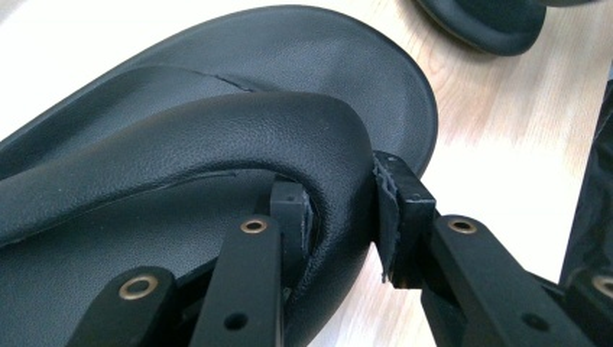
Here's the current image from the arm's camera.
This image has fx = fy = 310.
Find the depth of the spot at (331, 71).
0.12 metres
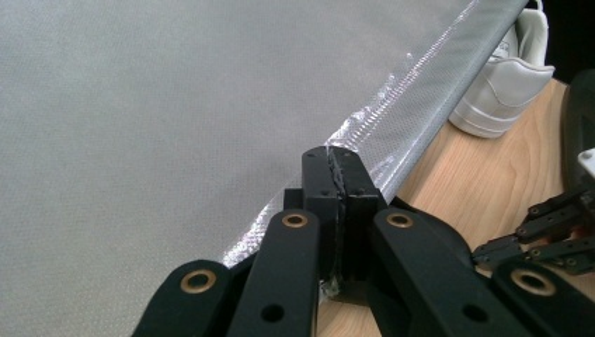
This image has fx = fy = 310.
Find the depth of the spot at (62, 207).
0.10 metres
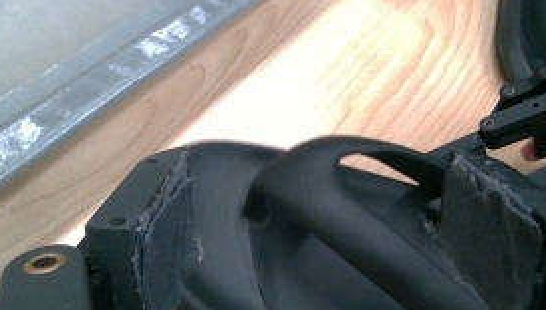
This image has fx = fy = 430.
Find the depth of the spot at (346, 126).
0.29 metres
